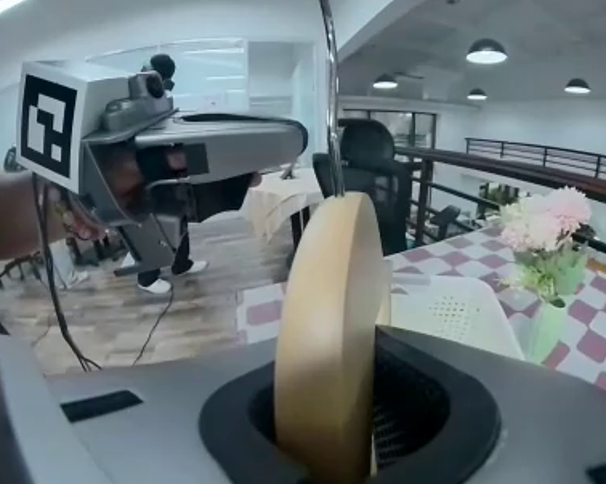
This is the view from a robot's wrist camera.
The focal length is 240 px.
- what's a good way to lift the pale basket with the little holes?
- by its rim, keeping it level
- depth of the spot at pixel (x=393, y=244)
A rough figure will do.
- 96 cm
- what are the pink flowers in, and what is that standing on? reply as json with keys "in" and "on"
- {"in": "green vase", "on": "table with a checked cloth"}
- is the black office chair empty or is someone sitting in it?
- empty
